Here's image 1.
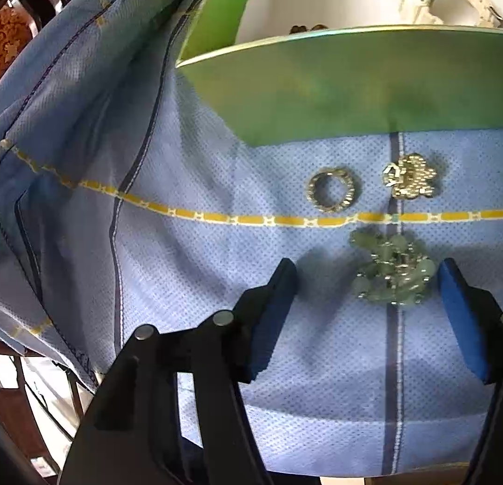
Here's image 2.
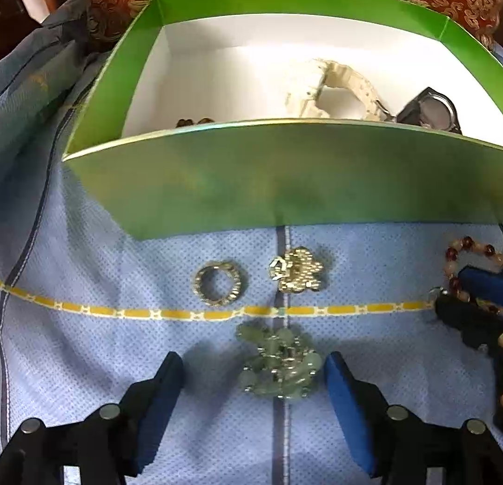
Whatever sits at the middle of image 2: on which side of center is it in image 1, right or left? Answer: Right
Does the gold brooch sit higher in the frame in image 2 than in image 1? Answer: No
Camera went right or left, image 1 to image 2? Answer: Right
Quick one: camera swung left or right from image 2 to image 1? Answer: Left
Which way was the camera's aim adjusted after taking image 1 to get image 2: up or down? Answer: Up
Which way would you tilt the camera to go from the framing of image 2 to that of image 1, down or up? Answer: Down
